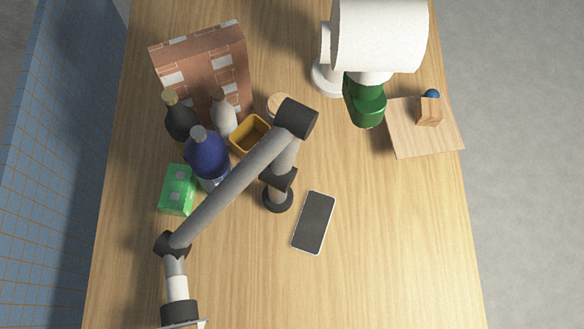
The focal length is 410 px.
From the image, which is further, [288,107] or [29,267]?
[29,267]

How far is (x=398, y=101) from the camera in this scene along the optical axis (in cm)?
108.0

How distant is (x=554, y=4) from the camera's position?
7.531ft

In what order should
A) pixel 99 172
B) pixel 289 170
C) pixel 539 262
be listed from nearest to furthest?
1. pixel 289 170
2. pixel 99 172
3. pixel 539 262

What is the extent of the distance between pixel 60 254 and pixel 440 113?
1.048 meters

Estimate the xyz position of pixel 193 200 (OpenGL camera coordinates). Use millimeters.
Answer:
(-255, -93, -1051)

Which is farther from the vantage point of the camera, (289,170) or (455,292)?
(455,292)

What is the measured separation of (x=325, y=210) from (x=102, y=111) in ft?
2.682

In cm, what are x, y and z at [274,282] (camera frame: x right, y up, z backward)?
(-4.3, -28.6, -98.6)

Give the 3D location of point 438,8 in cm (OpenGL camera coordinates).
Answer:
(81.0, 86.5, -225.7)

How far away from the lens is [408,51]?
536 millimetres

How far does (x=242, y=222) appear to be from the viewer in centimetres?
103.5

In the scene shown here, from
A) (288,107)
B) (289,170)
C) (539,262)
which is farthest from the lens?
(539,262)

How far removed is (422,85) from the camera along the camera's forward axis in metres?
1.196

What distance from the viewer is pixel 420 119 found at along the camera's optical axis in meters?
1.025

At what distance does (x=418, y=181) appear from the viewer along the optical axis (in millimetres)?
1091

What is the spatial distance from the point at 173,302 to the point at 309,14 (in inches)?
36.11

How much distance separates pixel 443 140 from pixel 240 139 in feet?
1.742

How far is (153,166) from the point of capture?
108.0 cm

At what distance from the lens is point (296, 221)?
1041 millimetres

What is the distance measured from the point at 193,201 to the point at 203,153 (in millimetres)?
276

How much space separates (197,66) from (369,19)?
0.464 meters
